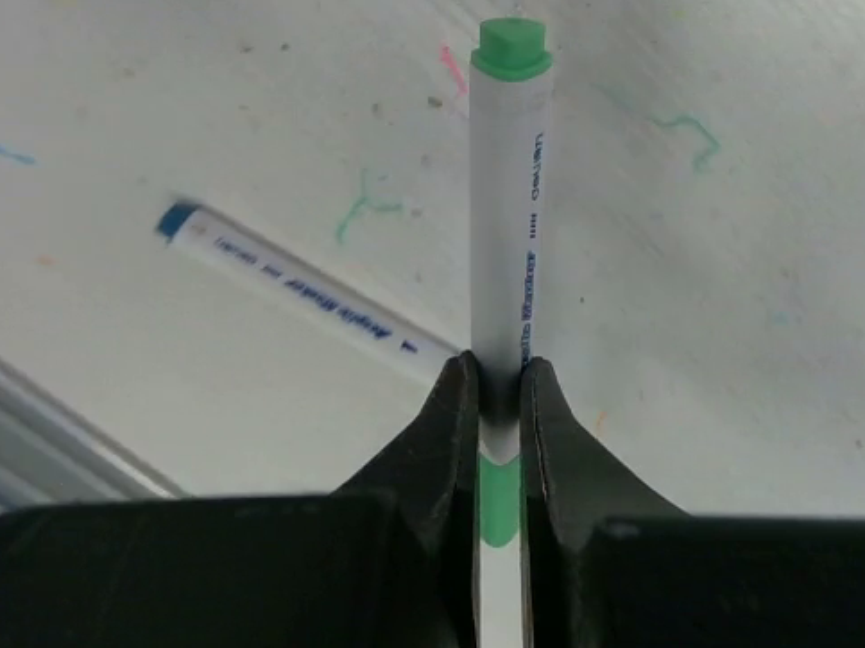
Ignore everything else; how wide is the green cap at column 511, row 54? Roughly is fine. 0.01 m
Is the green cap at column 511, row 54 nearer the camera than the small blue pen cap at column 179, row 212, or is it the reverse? the green cap
